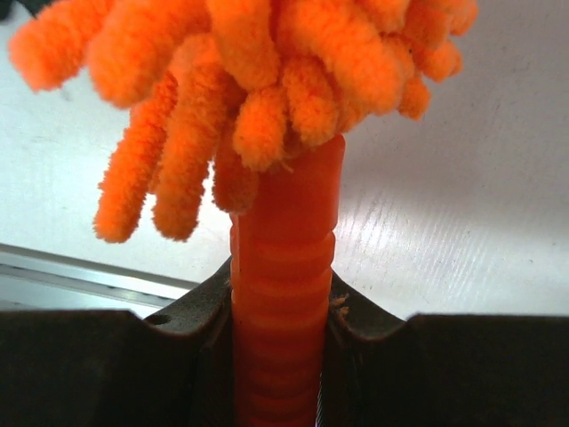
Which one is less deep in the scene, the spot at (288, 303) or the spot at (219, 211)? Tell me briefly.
I'd say the spot at (288, 303).
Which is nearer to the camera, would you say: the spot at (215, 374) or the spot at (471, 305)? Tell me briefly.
The spot at (215, 374) is nearer.
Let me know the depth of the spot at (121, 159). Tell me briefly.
Close to 0.064 m.
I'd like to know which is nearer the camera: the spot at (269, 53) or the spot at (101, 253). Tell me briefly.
The nearer one is the spot at (269, 53).
